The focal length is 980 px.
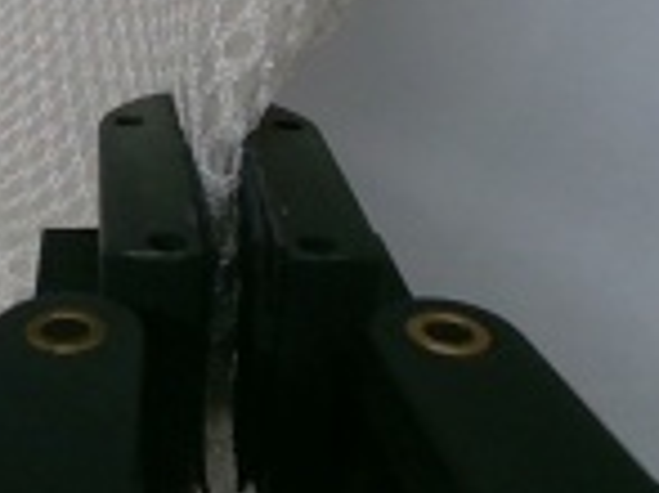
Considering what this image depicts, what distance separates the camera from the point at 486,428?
6.5 cm

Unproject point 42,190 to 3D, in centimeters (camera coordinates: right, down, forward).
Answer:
(-4.3, -0.8, 14.1)

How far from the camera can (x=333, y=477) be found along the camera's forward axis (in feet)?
0.276

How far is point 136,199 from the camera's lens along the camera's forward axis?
0.087 m

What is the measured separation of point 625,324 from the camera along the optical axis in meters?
0.153

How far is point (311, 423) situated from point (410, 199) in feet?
0.267

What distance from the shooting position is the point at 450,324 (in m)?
0.076

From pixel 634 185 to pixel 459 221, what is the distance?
0.026m

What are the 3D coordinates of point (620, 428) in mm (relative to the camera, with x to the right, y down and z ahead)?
(38, 24, 147)

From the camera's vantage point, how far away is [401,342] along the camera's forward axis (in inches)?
2.88

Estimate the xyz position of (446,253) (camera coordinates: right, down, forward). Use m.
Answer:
(0.017, 0.001, 0.157)

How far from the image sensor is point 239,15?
106 millimetres

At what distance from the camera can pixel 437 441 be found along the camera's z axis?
6.4 centimetres

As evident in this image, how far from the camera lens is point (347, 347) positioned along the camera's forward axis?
0.080 m
